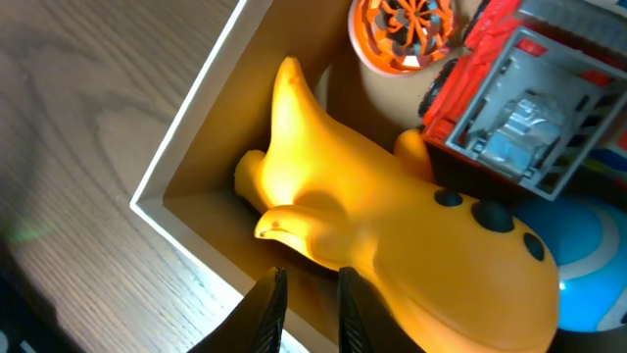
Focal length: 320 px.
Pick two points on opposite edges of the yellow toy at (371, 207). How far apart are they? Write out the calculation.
Physical size ≈ 12.2 cm
Opposite edges: (271, 141), (555, 330)
Apparent size = sqrt((555 - 271)^2 + (330 - 141)^2) = 341 px
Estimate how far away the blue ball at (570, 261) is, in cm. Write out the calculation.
Physical size ≈ 5.2 cm
Opposite edges: (570, 198), (570, 329)
Apparent size = 329 - 198 = 131 px
Depth = focal length * physical size / apparent size = 320 * 5.2 / 131 = 12.7 cm
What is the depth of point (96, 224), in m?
0.243
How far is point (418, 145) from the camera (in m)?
0.151
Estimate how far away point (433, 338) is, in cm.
10.0
